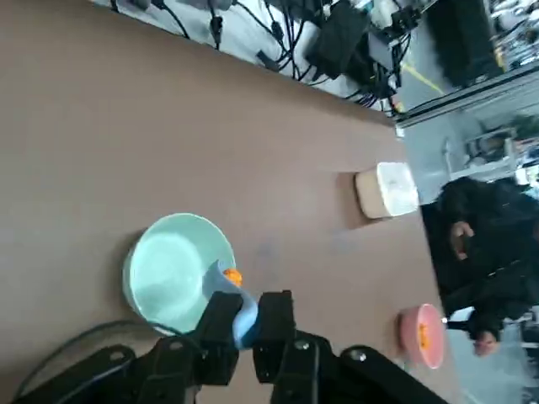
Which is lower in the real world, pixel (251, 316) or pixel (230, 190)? pixel (230, 190)
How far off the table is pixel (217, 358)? 0.235 m
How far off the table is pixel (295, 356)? 0.262 m
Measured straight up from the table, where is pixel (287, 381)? 0.267 m
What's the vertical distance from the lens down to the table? 0.329 m
